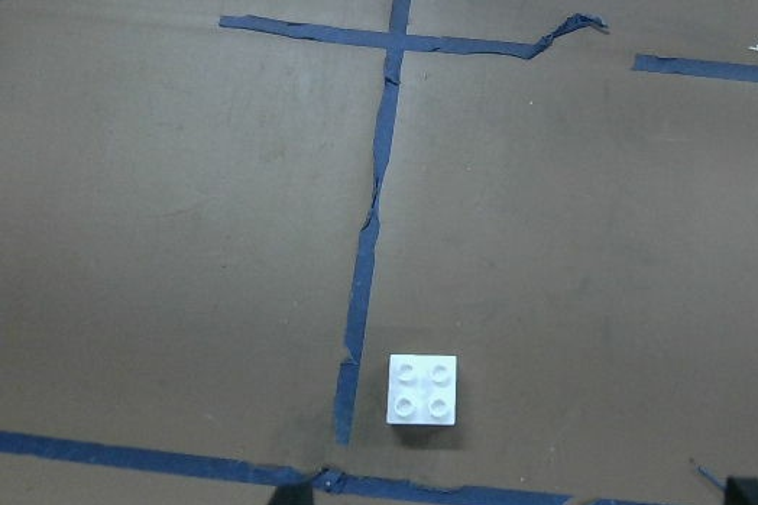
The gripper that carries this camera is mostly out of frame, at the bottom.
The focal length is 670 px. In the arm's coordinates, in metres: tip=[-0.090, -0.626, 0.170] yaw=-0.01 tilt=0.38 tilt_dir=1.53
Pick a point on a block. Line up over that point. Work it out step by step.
Block: at (423, 381)
Going straight down, the gripper lands at: (490, 476)
Offset right in the picture ≈ -0.031 m
Offset up in the picture ≈ 0.044 m
Picture right, in the arm's axes = (cos(yaw), sin(yaw)) = (cos(-0.01), sin(-0.01)) = (1.000, -0.010)
Picture up, in the arm's axes = (-sin(yaw), cos(yaw)) = (0.010, 1.000)
Move = offset right · picture right + offset up · picture up = -0.031 · (1.000, -0.010) + 0.044 · (0.010, 1.000) = (-0.031, 0.044) m
Goal = tip + move = (-0.090, -0.626) + (-0.031, 0.044) = (-0.121, -0.582) m
Length of the move = √((-0.031)² + 0.044²) = 0.054 m
Lined up to begin with (within 0.02 m)? 0.054 ≥ 0.02, so no
